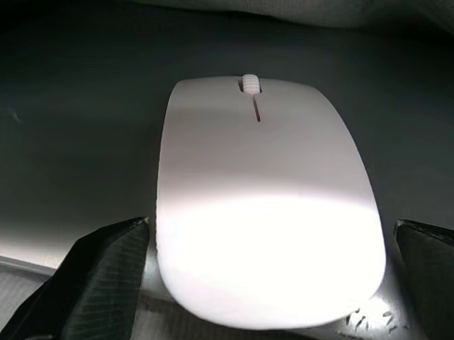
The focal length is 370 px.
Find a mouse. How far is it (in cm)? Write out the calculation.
Location: (266, 221)
Opposite edges: (156, 208), (373, 195)
Apparent size = sqrt((373 - 156)^2 + (208 - 195)^2) = 217 px
Real size: about 5.5 cm
Distance from the camera = focal length * real size / apparent size = 370 * 5.5 / 217 = 9.4 cm
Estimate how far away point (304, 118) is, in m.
0.119
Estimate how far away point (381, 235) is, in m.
0.089
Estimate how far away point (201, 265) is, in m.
0.080
